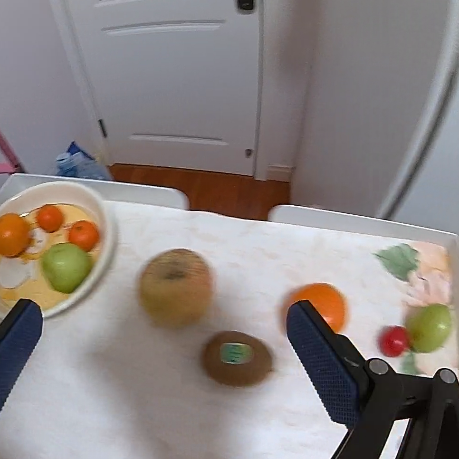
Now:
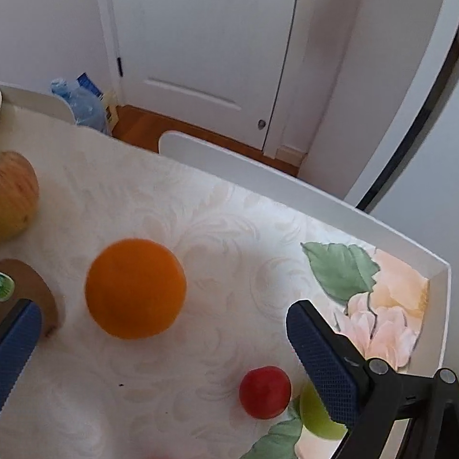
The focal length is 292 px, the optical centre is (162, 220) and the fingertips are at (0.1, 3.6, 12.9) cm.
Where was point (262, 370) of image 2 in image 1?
[387, 329]
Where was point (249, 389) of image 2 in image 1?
[387, 342]
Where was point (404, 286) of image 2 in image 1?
[435, 257]
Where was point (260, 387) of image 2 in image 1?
[392, 337]
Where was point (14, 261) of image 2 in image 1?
[228, 332]
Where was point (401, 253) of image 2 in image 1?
[427, 238]
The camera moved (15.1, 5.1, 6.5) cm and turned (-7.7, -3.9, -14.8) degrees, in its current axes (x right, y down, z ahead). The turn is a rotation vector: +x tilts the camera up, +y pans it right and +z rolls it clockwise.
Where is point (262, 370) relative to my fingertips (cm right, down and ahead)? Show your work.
Same point in image 1: (387, 329)
Lens distortion: too large to triangulate
Depth ~ 14.2 cm
Right of the camera ~ 5.7 cm
Down from the camera ~ 8.5 cm
From the fingertips = (right, down, depth) - fingertips = (5.7, 8.5, 14.2) - (0.1, 3.6, 12.9) = (5.6, 4.9, 1.3) cm
Between the fingers? no
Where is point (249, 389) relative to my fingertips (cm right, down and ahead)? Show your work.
Same point in image 1: (387, 342)
Lens distortion: too large to triangulate
Depth ~ 13.8 cm
Right of the camera ~ 4.9 cm
Down from the camera ~ 9.5 cm
From the fingertips = (right, down, depth) - fingertips = (4.9, 9.5, 13.8) - (0.1, 3.6, 12.9) = (4.8, 5.9, 0.9) cm
Between the fingers? no
